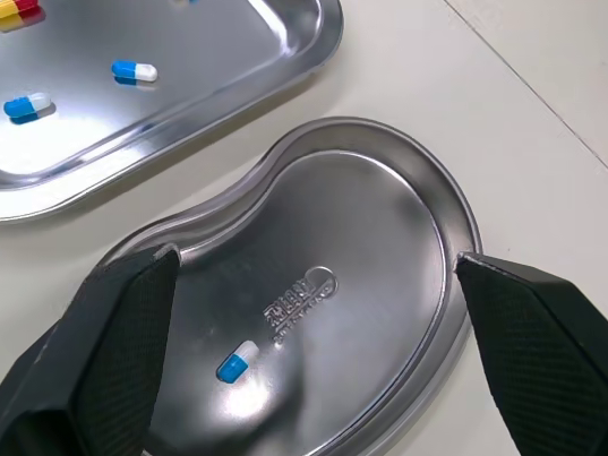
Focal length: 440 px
(1) does the camera sit more than 5 inches from pixel (271, 330)
(Y/N)
Solution: Y
(2) Is the distance from the camera to pixel (118, 230) greater than the distance to pixel (508, 7)? (Y/N)
Solution: N
(3) If I'm looking through this camera, how far away is pixel (119, 166) (inches)?
Solution: 6.5
(4) Which object, pixel (146, 144) or pixel (568, 292), has more distance to the camera?
Solution: pixel (146, 144)
